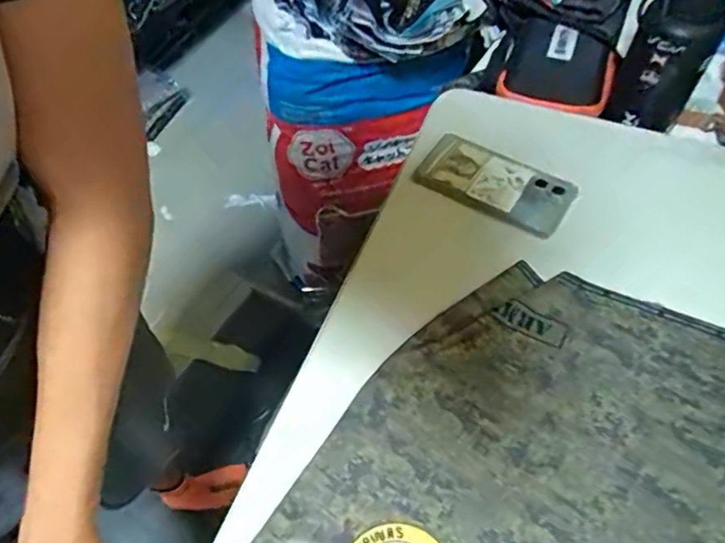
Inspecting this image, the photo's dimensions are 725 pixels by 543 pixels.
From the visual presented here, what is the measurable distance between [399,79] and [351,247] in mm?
368

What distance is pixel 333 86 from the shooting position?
3.324 ft

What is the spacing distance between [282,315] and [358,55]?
740mm

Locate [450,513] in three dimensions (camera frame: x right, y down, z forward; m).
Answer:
(0.073, 0.206, 0.470)

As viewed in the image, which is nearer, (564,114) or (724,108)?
(564,114)

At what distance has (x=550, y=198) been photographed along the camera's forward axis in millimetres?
665

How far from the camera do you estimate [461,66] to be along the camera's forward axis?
1.093 m

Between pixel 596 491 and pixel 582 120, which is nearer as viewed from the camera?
pixel 596 491

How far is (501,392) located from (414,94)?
2.079 ft

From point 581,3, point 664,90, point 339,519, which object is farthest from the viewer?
point 581,3

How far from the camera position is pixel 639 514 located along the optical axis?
1.548 feet

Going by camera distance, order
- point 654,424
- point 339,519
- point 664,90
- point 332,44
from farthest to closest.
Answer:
1. point 332,44
2. point 664,90
3. point 654,424
4. point 339,519

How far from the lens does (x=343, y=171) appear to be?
1.150m

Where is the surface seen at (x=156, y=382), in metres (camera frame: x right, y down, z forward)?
(-0.253, 0.136, 0.674)

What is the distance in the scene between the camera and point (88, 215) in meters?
0.319

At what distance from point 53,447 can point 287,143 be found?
82.0 cm

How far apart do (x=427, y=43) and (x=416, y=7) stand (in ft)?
0.211

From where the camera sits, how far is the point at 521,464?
49.5cm

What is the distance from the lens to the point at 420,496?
47.8 cm

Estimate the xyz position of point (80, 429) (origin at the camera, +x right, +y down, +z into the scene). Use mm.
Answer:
(-192, 107, 368)

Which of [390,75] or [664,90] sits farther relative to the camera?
[390,75]

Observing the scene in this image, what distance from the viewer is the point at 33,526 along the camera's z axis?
1.219 feet

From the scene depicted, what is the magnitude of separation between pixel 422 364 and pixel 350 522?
0.533 feet
